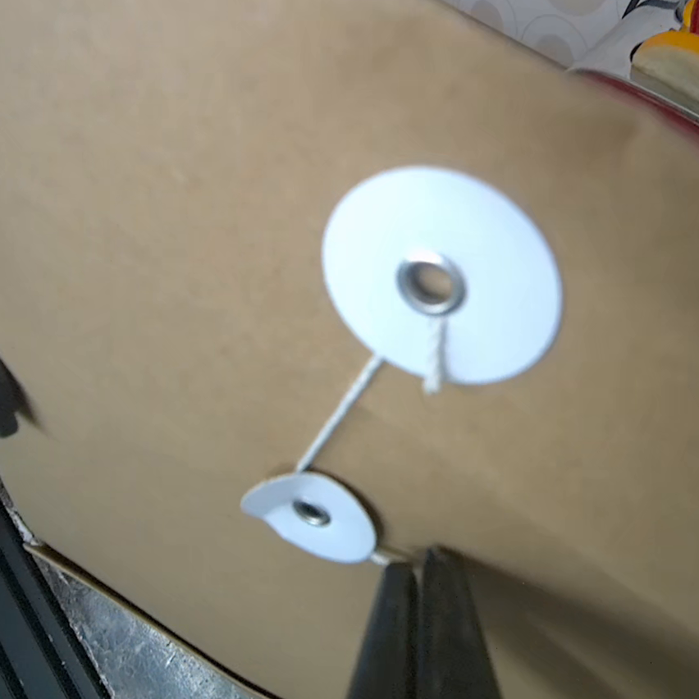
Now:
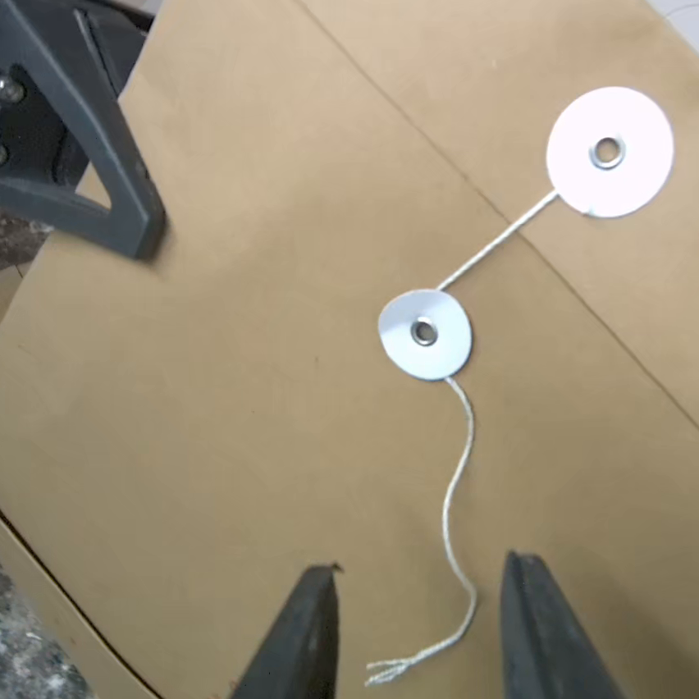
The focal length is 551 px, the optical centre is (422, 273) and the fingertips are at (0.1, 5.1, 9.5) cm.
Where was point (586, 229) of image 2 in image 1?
[454, 398]
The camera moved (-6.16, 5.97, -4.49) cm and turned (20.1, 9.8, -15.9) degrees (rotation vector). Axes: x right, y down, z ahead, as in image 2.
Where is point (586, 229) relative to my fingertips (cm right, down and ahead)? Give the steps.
In image 1: (454, 398)
Lens distortion: small
Corrected for the turn = (454, 398) rotated by (-20.1, -9.8, 15.9) degrees = (285, 620)
Parallax in y = 620 − 229 = 391 px
Pixels from centre = 620 − 273 = 347 px
Depth = (focal length × move down − pixels from centre × move ahead) / parallax = (551 × 5.97 − 347 × (-4.49)) / 391 = (3289.47 − (-1558.03)) / 391 = 4847.5 / 391 = 12.4 cm
Right of the camera = (x − centre x) × depth / focal length = (586 − 422) × 12.4 / 551 = 3.7 cm
Down from the camera = (y − centre y) × depth / focal length = (229 − 273) × 12.4 / 551 = -1.0 cm
Offset = (right, down, depth) − fingertips = (3.7, -1.0, 12.4) − (0.1, 5.1, 9.5) = (3.6, -6.1, 2.9) cm
Is that point where the fingertips would close? no
